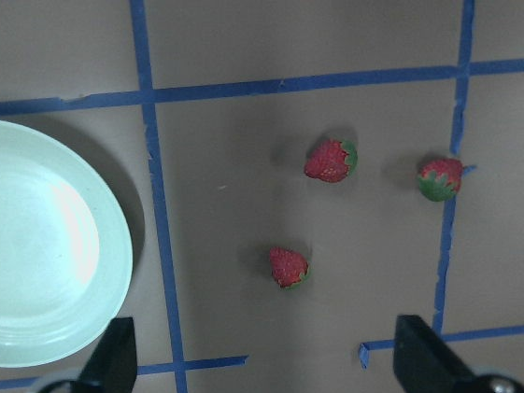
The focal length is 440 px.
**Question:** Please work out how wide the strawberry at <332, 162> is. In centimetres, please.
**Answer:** Probably around 3.3 cm.

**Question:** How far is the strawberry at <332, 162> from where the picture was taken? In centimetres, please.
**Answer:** The strawberry at <332, 162> sits about 31.2 cm away.

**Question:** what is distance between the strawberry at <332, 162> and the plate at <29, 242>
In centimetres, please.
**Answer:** Looks like 23.9 cm.

